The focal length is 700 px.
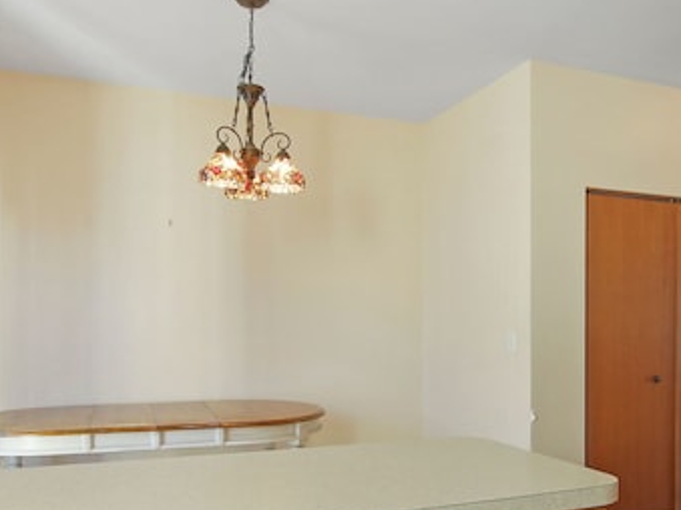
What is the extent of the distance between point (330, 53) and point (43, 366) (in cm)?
231

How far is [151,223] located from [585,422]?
274 centimetres

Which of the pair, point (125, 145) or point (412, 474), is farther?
point (125, 145)

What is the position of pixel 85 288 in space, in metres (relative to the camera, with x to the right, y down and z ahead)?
(-1.42, 0.20, 4.17)

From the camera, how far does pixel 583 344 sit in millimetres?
3667

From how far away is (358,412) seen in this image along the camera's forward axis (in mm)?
4568

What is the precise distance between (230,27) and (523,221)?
1.71 metres

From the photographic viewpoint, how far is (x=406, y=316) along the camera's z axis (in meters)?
4.75

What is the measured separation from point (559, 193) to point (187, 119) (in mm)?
2241

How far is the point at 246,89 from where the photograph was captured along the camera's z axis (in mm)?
3194

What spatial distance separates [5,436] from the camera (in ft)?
10.3

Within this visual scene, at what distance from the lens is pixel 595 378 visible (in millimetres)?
3720

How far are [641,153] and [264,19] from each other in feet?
7.12

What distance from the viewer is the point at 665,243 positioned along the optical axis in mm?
3940

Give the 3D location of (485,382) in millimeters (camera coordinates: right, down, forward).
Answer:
(849, 748, 3980)

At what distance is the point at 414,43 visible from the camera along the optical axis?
3529 mm

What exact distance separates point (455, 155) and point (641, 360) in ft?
5.61

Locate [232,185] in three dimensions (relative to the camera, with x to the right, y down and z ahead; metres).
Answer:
(-0.44, -0.28, 3.03)

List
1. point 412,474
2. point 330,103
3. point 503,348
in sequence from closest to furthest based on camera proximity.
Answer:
point 412,474 → point 503,348 → point 330,103

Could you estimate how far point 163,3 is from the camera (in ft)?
10.6

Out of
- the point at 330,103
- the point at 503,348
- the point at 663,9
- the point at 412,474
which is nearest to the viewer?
the point at 412,474

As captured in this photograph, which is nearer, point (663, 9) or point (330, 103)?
point (663, 9)
